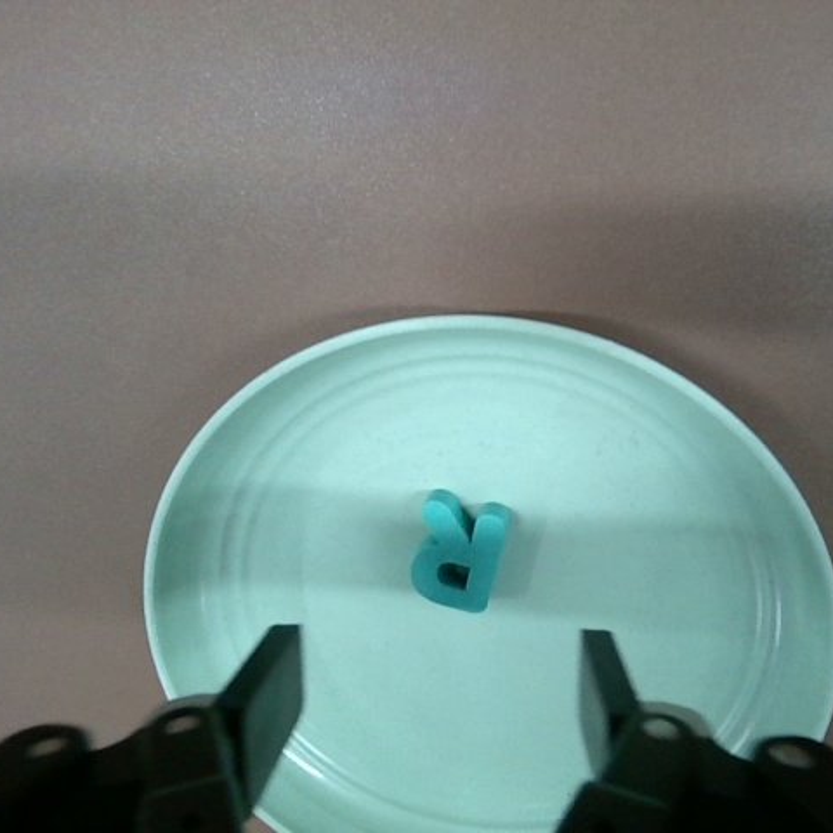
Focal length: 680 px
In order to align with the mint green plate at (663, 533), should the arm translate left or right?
right
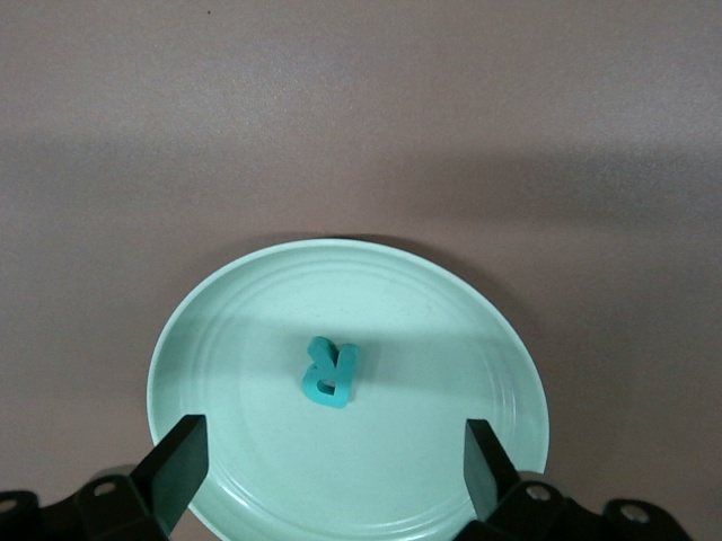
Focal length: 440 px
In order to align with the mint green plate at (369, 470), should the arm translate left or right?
right
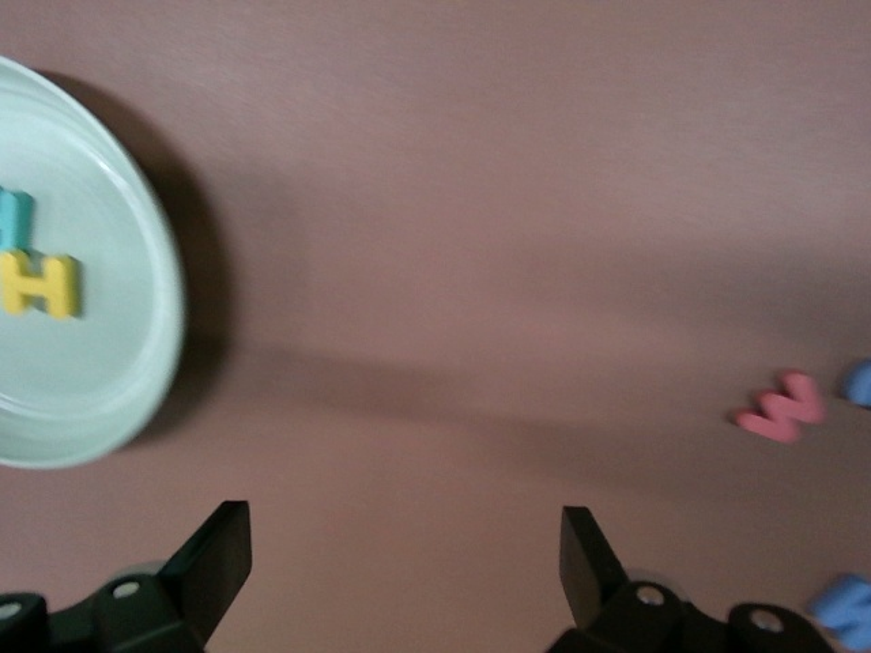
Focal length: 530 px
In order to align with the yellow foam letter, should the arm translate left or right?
left
